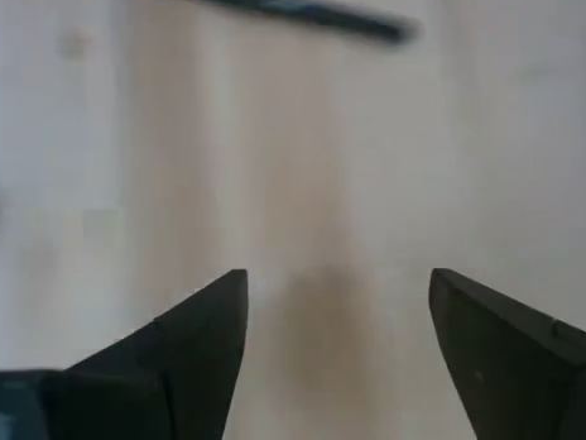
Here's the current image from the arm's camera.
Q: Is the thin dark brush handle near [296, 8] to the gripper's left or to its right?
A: left
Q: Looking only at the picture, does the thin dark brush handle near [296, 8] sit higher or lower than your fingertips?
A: higher
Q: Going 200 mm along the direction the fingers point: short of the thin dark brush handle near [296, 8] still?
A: no
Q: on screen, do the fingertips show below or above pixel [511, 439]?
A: above
